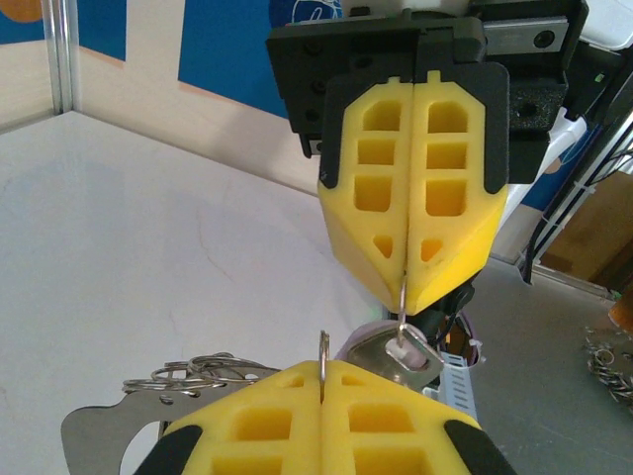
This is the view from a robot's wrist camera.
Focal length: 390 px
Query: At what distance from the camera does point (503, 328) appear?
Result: 63.0 centimetres
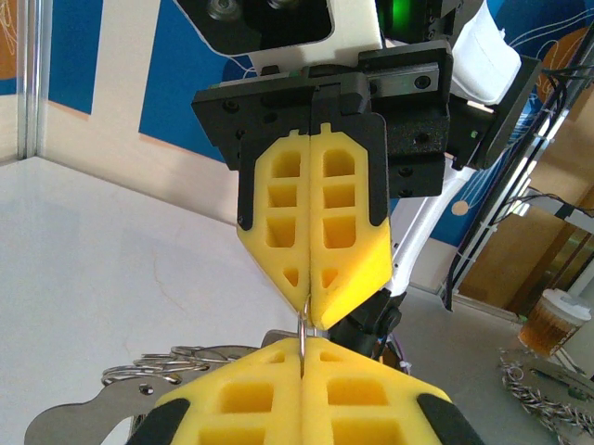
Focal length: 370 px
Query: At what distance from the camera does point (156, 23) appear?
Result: 72.5 centimetres
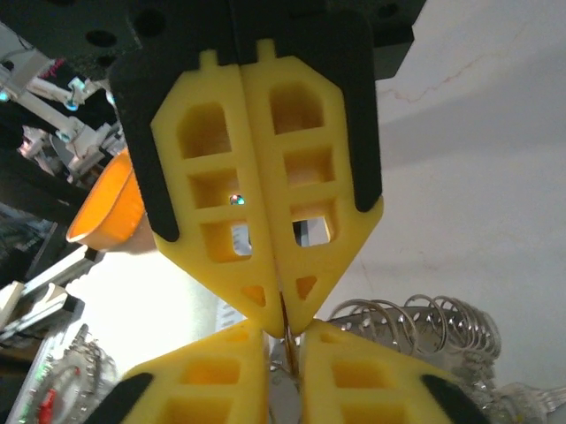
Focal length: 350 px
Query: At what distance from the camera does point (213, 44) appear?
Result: 6.8 centimetres
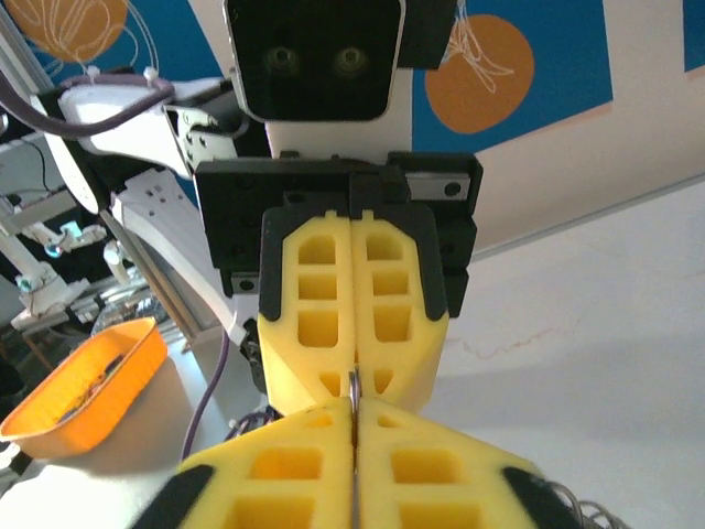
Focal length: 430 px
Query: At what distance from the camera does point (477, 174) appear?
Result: 15.7 centimetres
